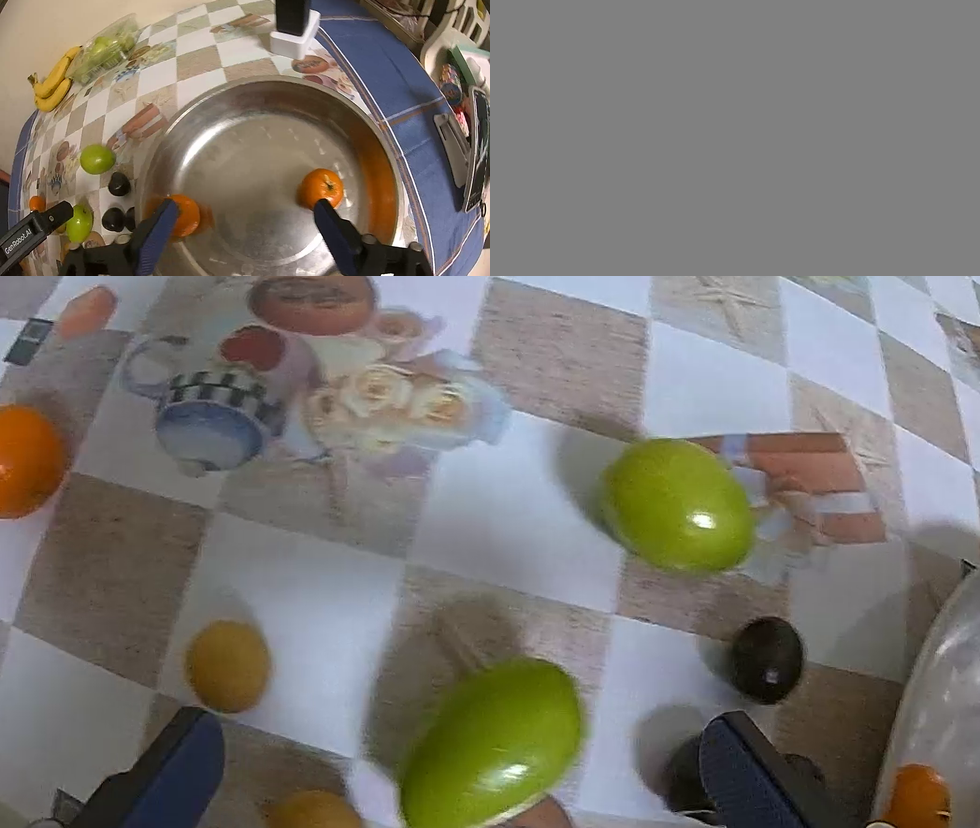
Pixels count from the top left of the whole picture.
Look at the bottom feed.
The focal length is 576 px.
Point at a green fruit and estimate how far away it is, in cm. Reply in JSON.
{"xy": [493, 760], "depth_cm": 12.8}
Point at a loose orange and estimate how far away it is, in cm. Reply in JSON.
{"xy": [15, 464], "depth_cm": 14.6}
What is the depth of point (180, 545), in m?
0.171
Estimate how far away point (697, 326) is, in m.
0.211
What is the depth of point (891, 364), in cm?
22.1
